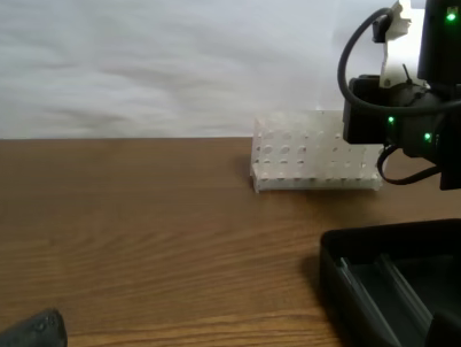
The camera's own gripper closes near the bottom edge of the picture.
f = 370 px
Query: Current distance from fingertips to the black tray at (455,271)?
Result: Around 36.4 cm, I'd say.
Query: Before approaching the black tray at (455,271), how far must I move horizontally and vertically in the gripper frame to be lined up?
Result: Shift 20.5 cm right and 16.7 cm down.
